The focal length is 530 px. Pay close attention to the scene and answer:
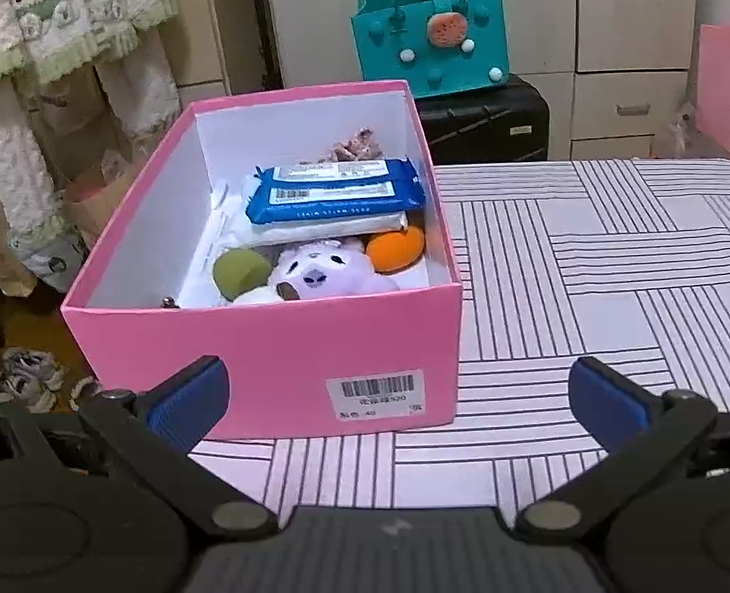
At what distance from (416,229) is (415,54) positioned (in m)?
0.699

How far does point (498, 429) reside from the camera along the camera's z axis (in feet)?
1.005

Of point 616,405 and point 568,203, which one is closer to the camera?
point 616,405

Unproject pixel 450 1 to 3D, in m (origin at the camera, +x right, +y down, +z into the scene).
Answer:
(0.160, -0.559, 0.897)

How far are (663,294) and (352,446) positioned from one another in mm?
261

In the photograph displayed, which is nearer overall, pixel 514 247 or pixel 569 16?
pixel 514 247

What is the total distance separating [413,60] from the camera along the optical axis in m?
0.972

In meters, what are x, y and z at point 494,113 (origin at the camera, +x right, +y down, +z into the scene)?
(0.259, -0.364, 1.002)

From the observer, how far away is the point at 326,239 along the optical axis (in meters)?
0.405

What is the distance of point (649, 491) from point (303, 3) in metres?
1.204

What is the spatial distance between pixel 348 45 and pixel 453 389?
1.037m

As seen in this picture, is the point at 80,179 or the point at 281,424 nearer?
the point at 281,424

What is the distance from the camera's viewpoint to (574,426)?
299 millimetres

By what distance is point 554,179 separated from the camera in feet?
1.676

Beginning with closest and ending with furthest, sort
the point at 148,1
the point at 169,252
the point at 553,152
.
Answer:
the point at 169,252 → the point at 148,1 → the point at 553,152

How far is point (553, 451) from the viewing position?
288 mm

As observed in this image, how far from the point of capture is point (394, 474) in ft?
0.960

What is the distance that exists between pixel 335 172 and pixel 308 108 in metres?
0.088

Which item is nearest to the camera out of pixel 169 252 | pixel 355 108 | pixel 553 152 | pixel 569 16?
pixel 169 252

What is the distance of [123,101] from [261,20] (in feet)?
1.378

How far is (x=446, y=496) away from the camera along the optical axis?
0.911 ft

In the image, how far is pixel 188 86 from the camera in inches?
50.37

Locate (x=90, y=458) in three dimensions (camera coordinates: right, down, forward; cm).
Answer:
(-4.9, 3.0, 8.4)
